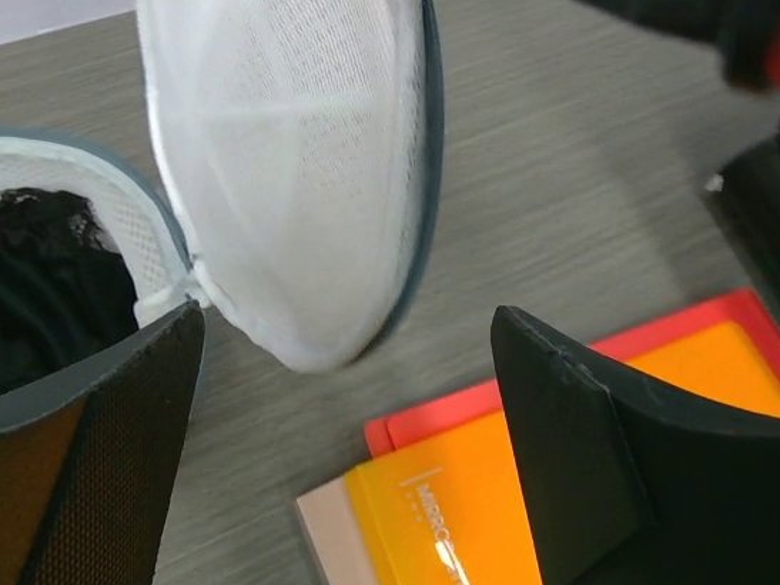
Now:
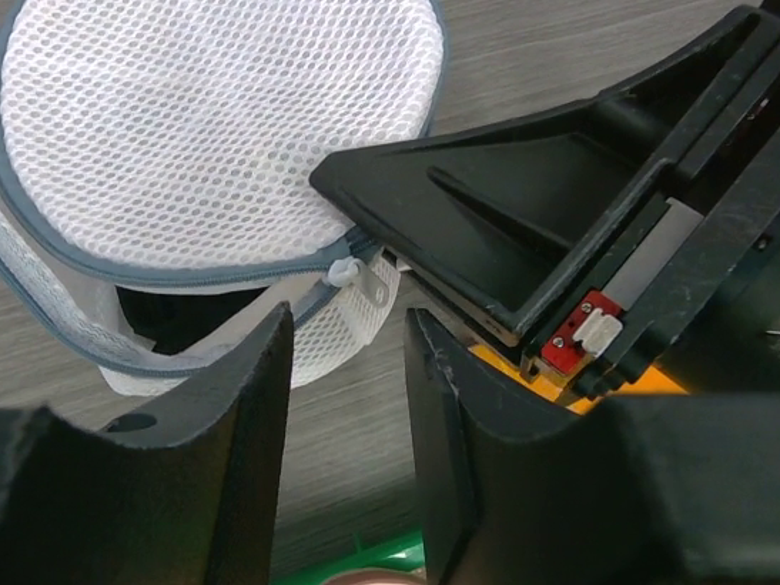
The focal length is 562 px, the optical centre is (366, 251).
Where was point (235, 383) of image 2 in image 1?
on the gripper
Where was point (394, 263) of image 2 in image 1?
moved
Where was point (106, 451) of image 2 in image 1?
on the gripper
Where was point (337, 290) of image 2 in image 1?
moved
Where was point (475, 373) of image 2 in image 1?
on the gripper
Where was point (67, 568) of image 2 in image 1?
on the gripper
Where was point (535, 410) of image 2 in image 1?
on the gripper
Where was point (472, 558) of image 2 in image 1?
on the gripper
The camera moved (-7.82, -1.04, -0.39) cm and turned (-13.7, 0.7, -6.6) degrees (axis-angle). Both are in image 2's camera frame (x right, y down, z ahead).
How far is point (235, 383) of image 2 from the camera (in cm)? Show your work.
In image 1: it moves with the camera, so can't triangulate
Depth ≈ 9.4 cm
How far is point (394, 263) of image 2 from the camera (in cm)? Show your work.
In image 1: it moved, so can't triangulate
Depth ≈ 15.6 cm
